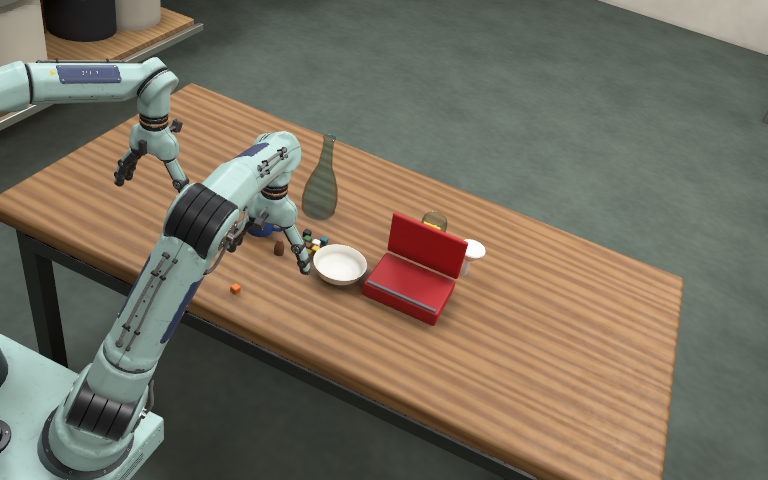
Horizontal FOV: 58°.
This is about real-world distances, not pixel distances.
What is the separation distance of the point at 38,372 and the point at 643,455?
4.567 ft

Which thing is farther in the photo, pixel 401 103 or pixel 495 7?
pixel 495 7

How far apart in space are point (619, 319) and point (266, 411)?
1.260m

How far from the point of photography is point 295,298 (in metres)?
1.835

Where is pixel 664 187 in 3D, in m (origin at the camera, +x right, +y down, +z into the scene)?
(1.737, -0.325, 4.266)

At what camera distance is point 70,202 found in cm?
196.2

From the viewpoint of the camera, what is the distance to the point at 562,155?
14.232ft

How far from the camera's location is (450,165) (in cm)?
399.6

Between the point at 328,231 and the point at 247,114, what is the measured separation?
0.694 meters

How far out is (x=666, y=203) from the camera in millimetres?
4121

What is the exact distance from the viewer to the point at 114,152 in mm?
2183

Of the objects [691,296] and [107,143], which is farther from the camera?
[691,296]

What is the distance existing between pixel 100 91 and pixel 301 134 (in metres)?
1.161

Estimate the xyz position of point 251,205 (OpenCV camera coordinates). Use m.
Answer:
(-0.292, -0.076, 1.520)

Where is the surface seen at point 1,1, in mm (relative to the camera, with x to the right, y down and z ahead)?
(-1455, -907, 2620)

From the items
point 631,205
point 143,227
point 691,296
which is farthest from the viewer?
point 631,205

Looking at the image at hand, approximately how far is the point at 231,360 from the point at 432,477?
863 millimetres

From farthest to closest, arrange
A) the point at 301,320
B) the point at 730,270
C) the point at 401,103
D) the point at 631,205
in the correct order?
the point at 401,103 → the point at 631,205 → the point at 730,270 → the point at 301,320

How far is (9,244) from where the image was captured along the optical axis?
9.406 feet

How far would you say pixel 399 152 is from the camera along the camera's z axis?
4.002 m

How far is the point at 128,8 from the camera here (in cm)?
356.6

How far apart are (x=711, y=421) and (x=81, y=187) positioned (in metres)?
2.544
